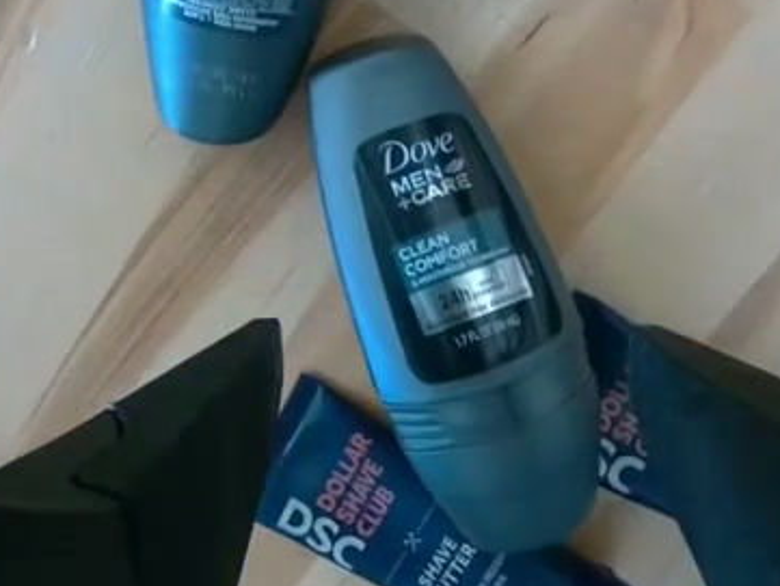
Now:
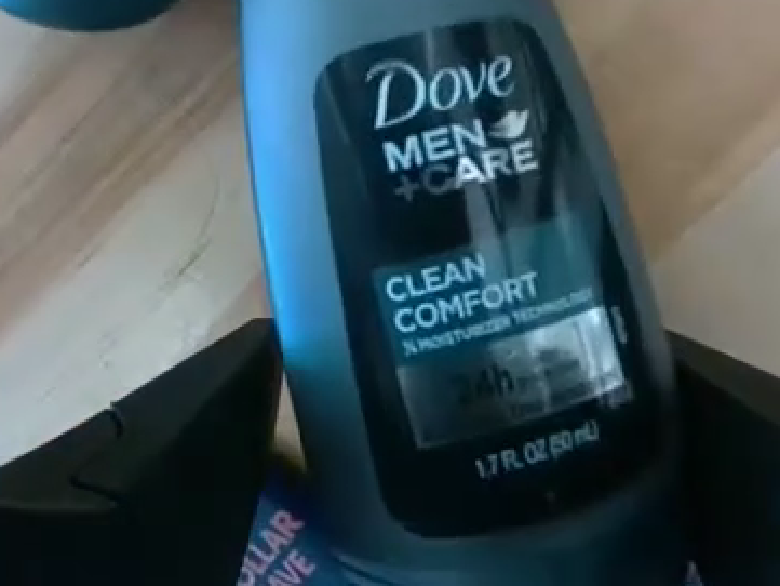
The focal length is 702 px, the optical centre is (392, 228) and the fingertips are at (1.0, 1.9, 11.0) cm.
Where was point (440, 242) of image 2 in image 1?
[423, 228]
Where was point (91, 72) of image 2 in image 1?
[226, 166]
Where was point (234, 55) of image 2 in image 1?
[307, 148]
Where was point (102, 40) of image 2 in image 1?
[233, 149]
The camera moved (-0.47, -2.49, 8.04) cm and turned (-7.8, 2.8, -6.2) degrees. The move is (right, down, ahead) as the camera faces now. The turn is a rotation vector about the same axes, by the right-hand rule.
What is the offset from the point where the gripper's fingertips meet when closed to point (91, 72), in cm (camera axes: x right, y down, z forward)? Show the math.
In image 1: (226, 166)
Lens distortion: small
With the camera's turn undone = (226, 166) rotated by (7.8, -2.8, 6.2) degrees = (198, 46)
Disparity in x = 198 - 91 = 107 px
Pixels from centre = 198 - 392 = -194 px
Depth = (focal length * move right - pixels from centre * move ahead) / disparity = (702 * (-0.47) - (-194) * 8.04) / 107 = (-329.94 - (-1559.76)) / 107 = 1229.82 / 107 = 11.5 cm
Right of the camera = (x - centre x) * depth / focal length = (91 - 392) * 11.5 / 702 = -4.9 cm
Down from the camera = (y - centre y) * depth / focal length = (72 - 228) * 11.5 / 702 = -2.6 cm
Offset = (right, down, depth) - fingertips = (-4.9, -2.6, 11.5) - (1.0, 1.9, 11.0) = (-5.9, -4.5, 0.5) cm
Would the fingertips close on that exact spot? no
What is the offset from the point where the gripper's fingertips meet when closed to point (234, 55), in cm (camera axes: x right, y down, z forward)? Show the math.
In image 1: (307, 148)
Lens distortion: small
With the camera's turn undone = (307, 148) rotated by (7.8, -2.8, 6.2) degrees = (284, 37)
Disparity in x = 284 - 234 = 50 px
Pixels from centre = 284 - 392 = -108 px
Depth = (focal length * move right - pixels from centre * move ahead) / disparity = (702 * (-0.47) - (-108) * 8.04) / 50 = (-329.94 - (-868.32)) / 50 = 538.38 / 50 = 10.8 cm
Right of the camera = (x - centre x) * depth / focal length = (234 - 392) * 10.8 / 702 = -2.4 cm
Down from the camera = (y - centre y) * depth / focal length = (55 - 228) * 10.8 / 702 = -2.7 cm
Offset = (right, down, depth) - fingertips = (-2.4, -2.7, 10.8) - (1.0, 1.9, 11.0) = (-3.4, -4.6, -0.2) cm
Would the fingertips close on that exact spot? no
